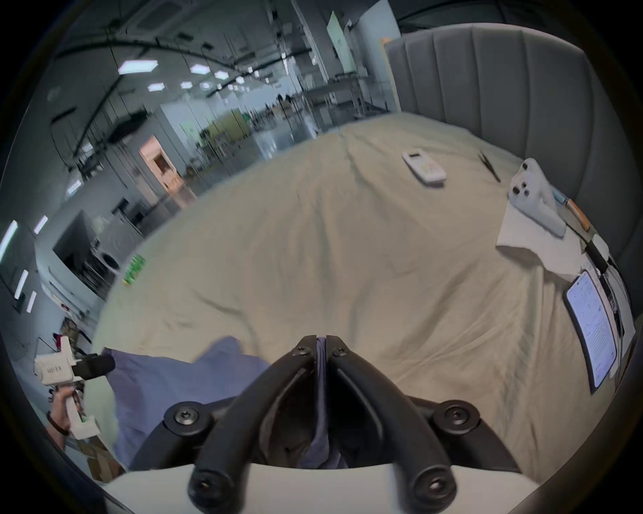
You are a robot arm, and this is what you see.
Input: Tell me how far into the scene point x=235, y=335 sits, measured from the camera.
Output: It's about 24.2 cm away.
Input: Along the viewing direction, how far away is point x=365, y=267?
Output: It's roughly 24.1 cm from the lens.
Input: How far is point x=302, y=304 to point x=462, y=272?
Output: About 20.5 cm, straight-line.
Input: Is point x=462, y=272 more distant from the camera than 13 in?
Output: no
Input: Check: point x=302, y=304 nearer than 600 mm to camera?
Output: yes
